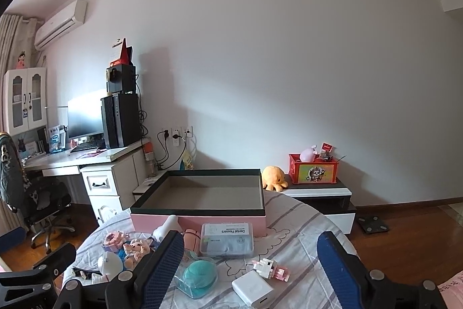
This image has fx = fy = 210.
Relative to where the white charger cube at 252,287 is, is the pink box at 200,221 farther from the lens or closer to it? farther
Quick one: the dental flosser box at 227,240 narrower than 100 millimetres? yes
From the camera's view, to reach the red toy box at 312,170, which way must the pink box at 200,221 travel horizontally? right
